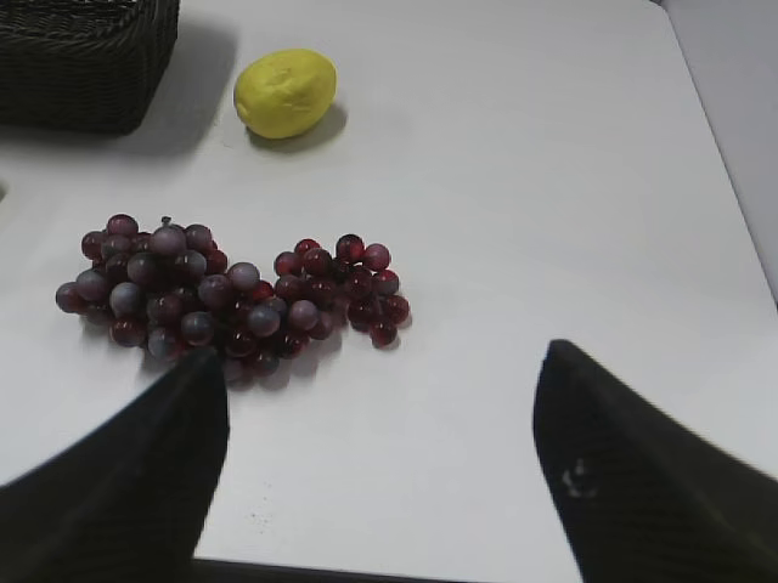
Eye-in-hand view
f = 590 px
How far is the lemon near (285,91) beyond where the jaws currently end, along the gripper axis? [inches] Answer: 13.9
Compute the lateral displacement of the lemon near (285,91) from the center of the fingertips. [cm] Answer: 6.7 to the left
